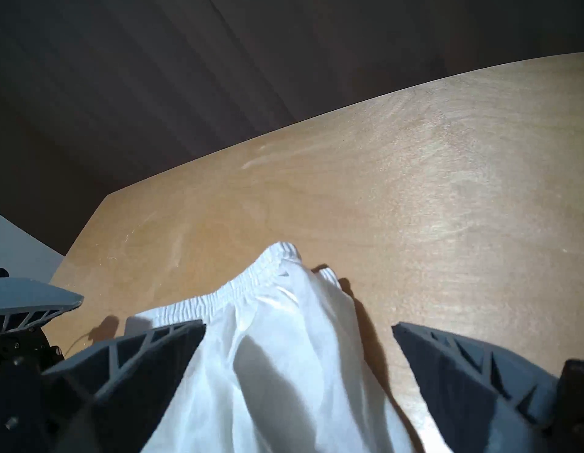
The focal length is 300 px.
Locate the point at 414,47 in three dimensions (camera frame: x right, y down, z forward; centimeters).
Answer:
(29.7, -44.1, 68.1)

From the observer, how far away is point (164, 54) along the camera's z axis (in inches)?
36.09

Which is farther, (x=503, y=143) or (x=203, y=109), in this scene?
(x=203, y=109)

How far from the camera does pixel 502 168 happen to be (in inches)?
5.25

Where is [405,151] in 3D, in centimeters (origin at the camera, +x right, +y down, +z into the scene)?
(6.9, -4.6, 17.8)

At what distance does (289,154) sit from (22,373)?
0.770 ft

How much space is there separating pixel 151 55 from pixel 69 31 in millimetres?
384

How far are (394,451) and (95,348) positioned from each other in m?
0.098

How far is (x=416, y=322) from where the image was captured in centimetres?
11.6

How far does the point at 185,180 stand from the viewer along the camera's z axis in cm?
36.8

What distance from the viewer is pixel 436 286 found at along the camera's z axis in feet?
0.395

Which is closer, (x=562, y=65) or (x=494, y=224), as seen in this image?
(x=494, y=224)

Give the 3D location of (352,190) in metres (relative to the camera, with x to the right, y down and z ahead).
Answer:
(0.038, -0.023, 0.185)

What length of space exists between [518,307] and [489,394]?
55mm

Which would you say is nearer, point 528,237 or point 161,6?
point 528,237

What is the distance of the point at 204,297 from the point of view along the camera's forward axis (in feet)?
0.669

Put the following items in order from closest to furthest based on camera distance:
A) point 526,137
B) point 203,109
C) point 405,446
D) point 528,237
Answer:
1. point 405,446
2. point 528,237
3. point 526,137
4. point 203,109

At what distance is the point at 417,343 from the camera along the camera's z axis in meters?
0.091

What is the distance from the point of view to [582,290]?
86 millimetres

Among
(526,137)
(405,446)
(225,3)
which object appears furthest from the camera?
(225,3)

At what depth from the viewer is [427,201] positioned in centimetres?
14.8

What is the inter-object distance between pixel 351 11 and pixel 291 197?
67.5cm

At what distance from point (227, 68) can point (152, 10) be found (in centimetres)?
28.1
